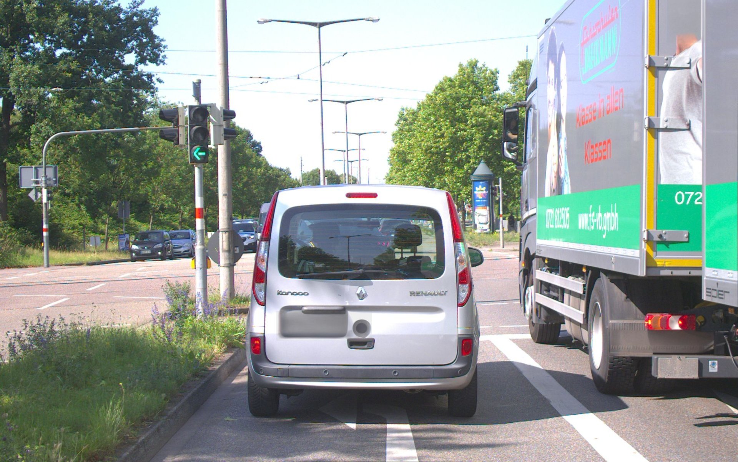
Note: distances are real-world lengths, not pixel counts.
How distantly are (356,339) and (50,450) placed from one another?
9.39ft

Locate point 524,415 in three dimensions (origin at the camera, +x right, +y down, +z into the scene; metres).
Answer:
(1.22, 1.44, 10.11)

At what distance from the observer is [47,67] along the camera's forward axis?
64.6 m

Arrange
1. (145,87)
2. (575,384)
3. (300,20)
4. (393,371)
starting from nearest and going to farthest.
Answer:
(393,371)
(575,384)
(300,20)
(145,87)

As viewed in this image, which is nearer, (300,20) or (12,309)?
(12,309)

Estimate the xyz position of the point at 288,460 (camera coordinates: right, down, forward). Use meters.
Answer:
(-0.49, 1.47, 8.36)

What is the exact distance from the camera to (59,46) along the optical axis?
218ft

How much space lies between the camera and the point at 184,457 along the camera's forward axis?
340 inches

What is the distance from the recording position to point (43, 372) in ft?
36.6

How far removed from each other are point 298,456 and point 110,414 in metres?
1.23

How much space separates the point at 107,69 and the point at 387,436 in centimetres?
6412

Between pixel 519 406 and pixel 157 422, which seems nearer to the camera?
pixel 157 422

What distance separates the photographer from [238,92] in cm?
2142

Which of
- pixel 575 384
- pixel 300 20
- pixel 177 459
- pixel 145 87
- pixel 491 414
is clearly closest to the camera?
pixel 177 459

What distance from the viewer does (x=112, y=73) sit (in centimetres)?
7111

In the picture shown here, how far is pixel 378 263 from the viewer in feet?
32.1

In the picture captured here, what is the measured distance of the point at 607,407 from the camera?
1081cm

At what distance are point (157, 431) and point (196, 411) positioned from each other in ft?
4.54

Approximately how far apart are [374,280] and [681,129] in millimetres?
2387

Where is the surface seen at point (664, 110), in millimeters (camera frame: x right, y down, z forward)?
(2036, -786, 9014)

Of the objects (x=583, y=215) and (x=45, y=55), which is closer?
(x=583, y=215)

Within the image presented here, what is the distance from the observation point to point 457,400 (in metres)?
9.77

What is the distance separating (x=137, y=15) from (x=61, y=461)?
6859 cm
